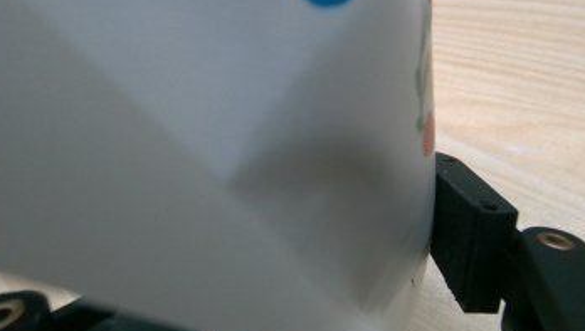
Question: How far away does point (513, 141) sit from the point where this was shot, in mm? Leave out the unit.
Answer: 169

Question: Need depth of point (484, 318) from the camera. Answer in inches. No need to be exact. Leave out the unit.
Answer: 5

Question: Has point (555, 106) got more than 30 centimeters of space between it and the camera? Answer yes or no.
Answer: No.

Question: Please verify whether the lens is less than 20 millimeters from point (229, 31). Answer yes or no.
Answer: No.

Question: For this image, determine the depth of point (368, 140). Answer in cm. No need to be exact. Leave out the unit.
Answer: 6

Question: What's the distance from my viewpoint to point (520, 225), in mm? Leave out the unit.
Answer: 145

